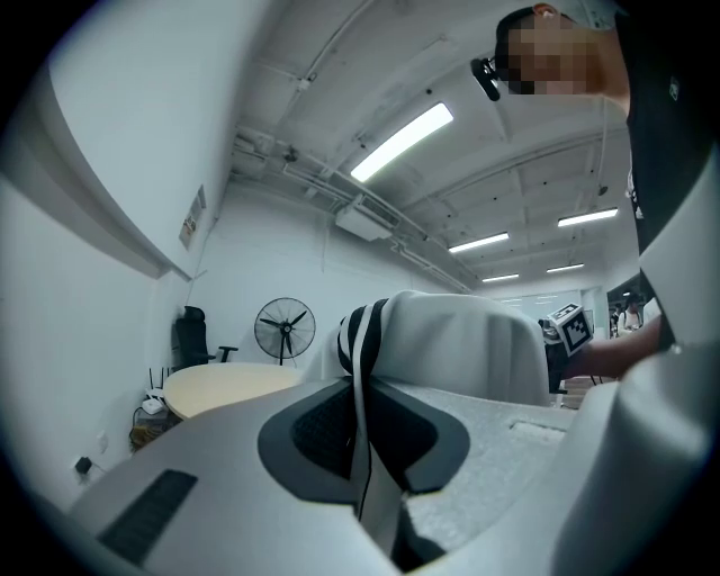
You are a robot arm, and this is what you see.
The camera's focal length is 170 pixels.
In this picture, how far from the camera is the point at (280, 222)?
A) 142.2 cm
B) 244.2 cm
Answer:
B)
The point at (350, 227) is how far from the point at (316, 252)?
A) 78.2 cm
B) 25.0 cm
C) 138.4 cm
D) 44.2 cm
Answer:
A)
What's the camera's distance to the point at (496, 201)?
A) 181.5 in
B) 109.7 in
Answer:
B)
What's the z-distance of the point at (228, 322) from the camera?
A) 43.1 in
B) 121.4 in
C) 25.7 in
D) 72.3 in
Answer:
D)
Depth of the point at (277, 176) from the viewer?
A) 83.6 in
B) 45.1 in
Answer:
A)
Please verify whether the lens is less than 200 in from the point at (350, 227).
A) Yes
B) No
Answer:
A)
